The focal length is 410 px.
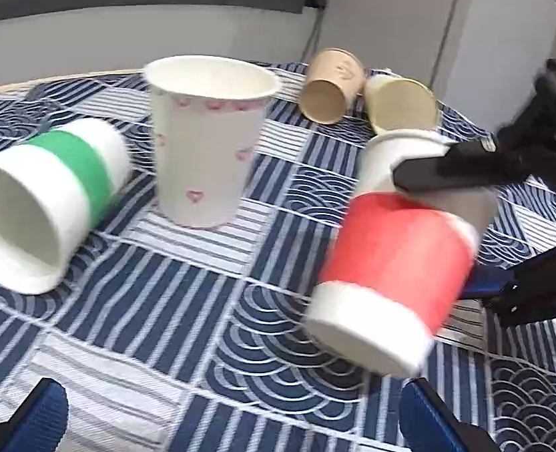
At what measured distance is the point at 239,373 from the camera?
0.571 feet

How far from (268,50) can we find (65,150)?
3.565 feet

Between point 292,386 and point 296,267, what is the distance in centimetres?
8.0

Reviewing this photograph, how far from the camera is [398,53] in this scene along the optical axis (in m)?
0.936

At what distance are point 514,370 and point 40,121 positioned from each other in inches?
16.54

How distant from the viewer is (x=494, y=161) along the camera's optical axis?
0.137 m

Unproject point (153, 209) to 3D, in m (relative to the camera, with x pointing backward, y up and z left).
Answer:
(-0.253, 0.011, 0.079)

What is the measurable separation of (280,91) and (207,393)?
0.389 metres

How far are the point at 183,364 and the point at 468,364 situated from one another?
0.510ft

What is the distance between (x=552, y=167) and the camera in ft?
0.433

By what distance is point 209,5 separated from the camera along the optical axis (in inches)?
38.29

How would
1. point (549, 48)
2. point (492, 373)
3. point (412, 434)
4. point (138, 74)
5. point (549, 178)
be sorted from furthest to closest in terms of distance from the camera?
point (549, 48)
point (138, 74)
point (492, 373)
point (549, 178)
point (412, 434)

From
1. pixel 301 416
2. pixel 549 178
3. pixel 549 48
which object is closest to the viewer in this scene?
pixel 549 178

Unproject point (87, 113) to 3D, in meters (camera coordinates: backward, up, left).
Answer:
(-0.352, 0.112, 0.177)

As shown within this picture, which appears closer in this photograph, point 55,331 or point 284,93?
point 55,331

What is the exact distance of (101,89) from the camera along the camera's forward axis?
1.327ft

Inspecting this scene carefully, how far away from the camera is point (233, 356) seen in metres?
0.180

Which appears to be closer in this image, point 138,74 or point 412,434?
point 412,434

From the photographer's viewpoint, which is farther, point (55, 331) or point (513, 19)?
point (513, 19)

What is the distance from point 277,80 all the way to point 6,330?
0.194m

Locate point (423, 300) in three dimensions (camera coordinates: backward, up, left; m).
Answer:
(-0.145, -0.026, -0.055)

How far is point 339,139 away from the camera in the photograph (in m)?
0.400

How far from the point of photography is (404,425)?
0.106 meters
